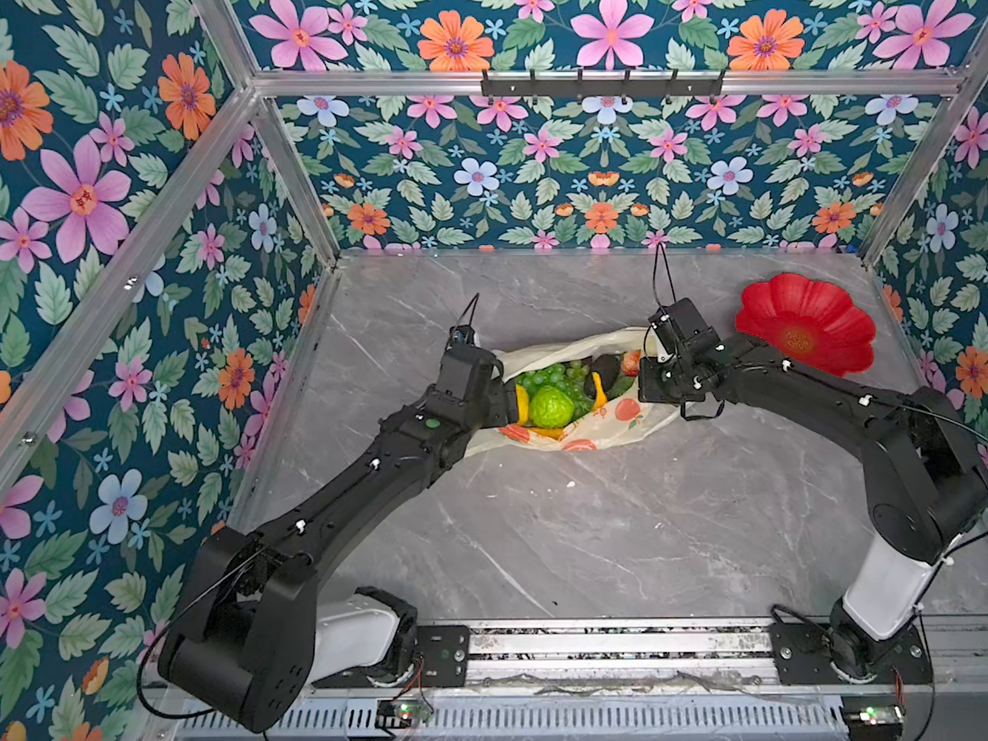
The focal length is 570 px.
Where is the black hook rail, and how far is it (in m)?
(580, 87), 0.944 m
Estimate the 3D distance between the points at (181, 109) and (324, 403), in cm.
51.2
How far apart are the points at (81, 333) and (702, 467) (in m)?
0.845
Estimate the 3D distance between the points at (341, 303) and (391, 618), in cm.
69.5
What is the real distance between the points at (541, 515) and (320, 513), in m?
0.456
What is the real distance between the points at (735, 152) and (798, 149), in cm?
12.0
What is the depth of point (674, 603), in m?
0.800
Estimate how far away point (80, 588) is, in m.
0.655
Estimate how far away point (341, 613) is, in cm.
56.5
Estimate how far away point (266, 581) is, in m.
0.416
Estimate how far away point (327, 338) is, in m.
1.104
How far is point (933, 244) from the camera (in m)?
1.070
